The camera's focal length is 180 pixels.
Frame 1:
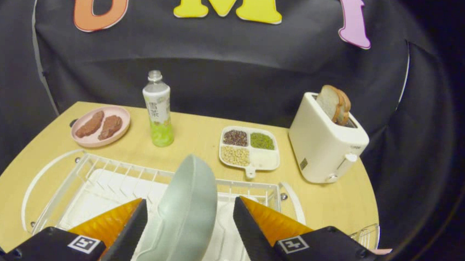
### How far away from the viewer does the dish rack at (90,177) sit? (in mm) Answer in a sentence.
The estimated depth of the dish rack at (90,177) from the camera is 293mm.

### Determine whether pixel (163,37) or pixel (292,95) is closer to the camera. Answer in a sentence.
Measured from the camera, the closer of pixel (163,37) and pixel (292,95) is pixel (163,37).

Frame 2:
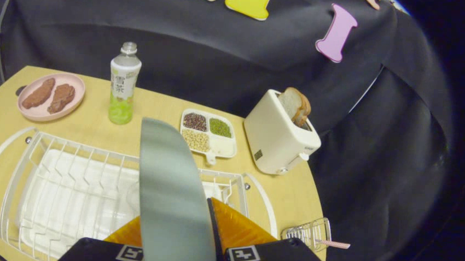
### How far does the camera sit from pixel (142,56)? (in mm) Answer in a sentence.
Pixel (142,56) sits 475mm from the camera.

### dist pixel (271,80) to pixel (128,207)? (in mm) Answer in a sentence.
The distance from pixel (271,80) to pixel (128,207) is 647mm.

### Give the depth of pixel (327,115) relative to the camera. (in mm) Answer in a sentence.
Pixel (327,115) lies at roughly 844mm from the camera.

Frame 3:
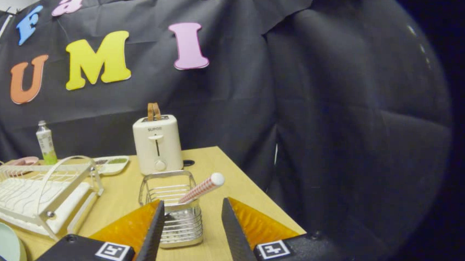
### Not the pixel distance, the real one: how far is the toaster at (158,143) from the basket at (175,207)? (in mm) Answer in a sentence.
The straight-line distance between the toaster at (158,143) and the basket at (175,207) is 268mm.

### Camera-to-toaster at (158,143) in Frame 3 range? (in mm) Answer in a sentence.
The toaster at (158,143) in Frame 3 sits 414mm from the camera.

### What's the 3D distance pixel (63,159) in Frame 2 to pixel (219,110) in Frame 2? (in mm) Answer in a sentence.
From pixel (63,159) in Frame 2 to pixel (219,110) in Frame 2 it is 534mm.

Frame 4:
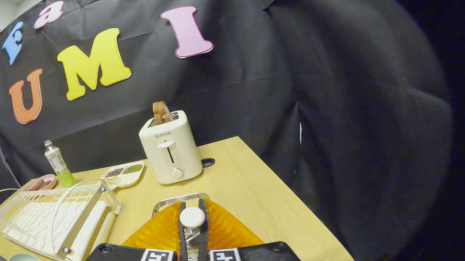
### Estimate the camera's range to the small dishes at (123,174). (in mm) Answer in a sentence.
From the lens, the small dishes at (123,174) are about 461mm away.

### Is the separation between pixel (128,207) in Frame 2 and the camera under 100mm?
No.

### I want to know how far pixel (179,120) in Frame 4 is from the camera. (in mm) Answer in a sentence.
The camera's distance to pixel (179,120) in Frame 4 comes out to 395mm.

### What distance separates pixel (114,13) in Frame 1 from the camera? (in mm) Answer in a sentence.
The z-distance from the camera to pixel (114,13) in Frame 1 is 367mm.

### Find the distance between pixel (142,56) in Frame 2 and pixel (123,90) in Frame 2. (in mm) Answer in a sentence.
Taking depth into account, pixel (142,56) in Frame 2 and pixel (123,90) in Frame 2 are 257mm apart.

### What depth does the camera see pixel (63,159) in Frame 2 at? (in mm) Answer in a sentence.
In camera coordinates, pixel (63,159) in Frame 2 has a depth of 221mm.

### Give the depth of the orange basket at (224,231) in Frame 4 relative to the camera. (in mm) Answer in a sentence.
Relative to the camera, the orange basket at (224,231) in Frame 4 sits at a depth of 90mm.

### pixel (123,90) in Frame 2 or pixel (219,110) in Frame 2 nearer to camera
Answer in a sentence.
Of pixel (219,110) in Frame 2 and pixel (123,90) in Frame 2, the one nearer the lens is pixel (123,90) in Frame 2.

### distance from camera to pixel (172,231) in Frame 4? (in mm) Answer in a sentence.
Seen from the camera, pixel (172,231) in Frame 4 lies at a depth of 85mm.

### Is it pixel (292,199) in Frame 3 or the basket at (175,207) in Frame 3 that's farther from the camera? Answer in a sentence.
Comparing how far pixel (292,199) in Frame 3 and the basket at (175,207) in Frame 3 are from the camera, the farther is pixel (292,199) in Frame 3.

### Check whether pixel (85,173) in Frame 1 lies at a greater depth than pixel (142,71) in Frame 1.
No.

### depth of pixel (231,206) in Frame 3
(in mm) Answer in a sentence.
Measured from the camera, pixel (231,206) in Frame 3 is 127mm away.

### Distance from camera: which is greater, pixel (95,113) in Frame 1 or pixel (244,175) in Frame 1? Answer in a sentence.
Of pixel (95,113) in Frame 1 and pixel (244,175) in Frame 1, the one farther from the camera is pixel (95,113) in Frame 1.

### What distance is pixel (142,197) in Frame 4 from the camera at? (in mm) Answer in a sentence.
From where the picture was taken, pixel (142,197) in Frame 4 is about 362mm away.

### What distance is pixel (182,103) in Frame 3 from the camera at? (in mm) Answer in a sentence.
The scene depth at pixel (182,103) in Frame 3 is 754mm.

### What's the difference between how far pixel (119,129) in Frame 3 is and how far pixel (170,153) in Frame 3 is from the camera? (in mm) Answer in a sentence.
Pixel (119,129) in Frame 3 is farther from the camera than pixel (170,153) in Frame 3 by 222mm.

